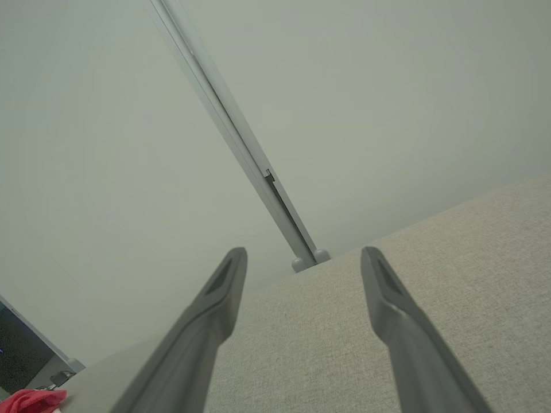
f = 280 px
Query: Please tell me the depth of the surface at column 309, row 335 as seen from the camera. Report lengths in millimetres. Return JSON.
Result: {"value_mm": 307}
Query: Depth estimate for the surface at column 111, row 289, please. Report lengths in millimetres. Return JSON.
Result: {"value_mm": 924}
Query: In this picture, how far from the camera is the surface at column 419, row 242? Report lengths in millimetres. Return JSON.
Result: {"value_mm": 369}
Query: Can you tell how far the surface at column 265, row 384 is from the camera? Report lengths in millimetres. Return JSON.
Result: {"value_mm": 275}
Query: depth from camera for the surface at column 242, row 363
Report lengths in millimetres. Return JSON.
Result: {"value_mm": 323}
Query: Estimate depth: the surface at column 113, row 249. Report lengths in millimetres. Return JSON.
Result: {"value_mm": 870}
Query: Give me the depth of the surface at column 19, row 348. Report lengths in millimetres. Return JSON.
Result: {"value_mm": 1871}
